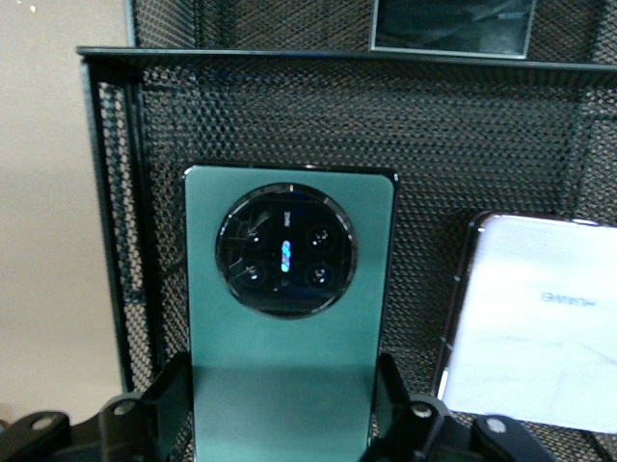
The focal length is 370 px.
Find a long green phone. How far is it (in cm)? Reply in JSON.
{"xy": [287, 244], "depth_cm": 12.2}
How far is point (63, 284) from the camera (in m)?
0.299
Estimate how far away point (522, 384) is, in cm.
14.7
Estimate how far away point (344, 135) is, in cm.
26.2
